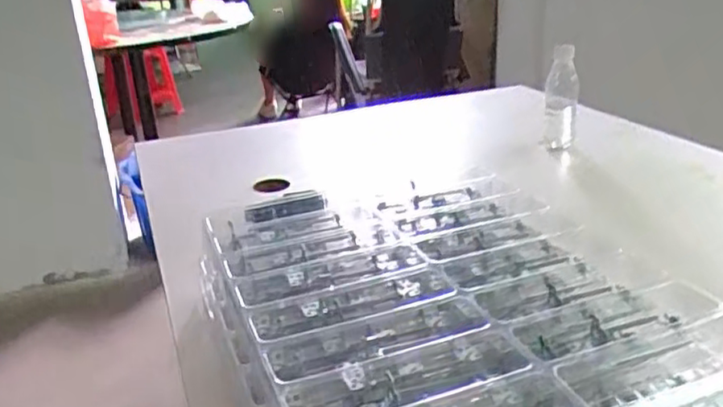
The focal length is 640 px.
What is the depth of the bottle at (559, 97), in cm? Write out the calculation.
Edge pixels: (563, 44), (559, 150)
Real span ≈ 17.6 cm
Span in pixels = sqrt((563 - 559)^2 + (150 - 44)^2) = 106 px
Distance from the camera = focal length * real span / span in pixels = 640 * 17.6 / 106 = 106.3 cm
